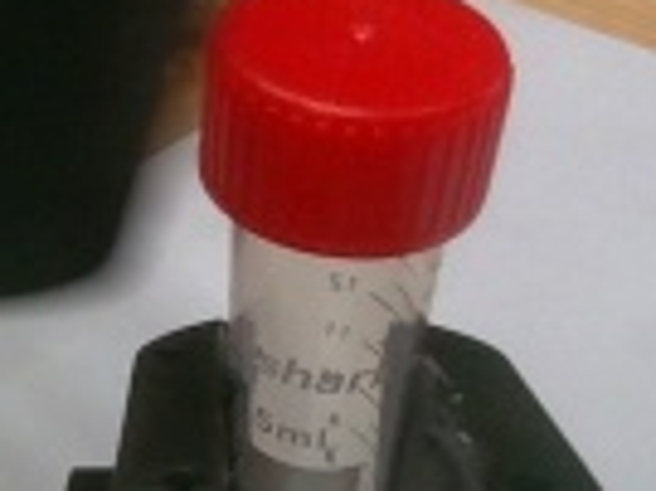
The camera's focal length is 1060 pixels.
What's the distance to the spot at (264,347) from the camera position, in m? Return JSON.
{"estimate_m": 0.071}

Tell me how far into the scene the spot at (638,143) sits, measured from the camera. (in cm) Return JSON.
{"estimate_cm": 36.4}

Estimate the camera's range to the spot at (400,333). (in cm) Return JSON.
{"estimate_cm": 7.1}

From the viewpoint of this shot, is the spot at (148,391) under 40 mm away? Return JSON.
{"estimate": false}

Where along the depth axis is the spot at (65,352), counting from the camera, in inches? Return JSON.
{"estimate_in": 11.3}

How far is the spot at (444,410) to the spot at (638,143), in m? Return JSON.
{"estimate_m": 0.300}

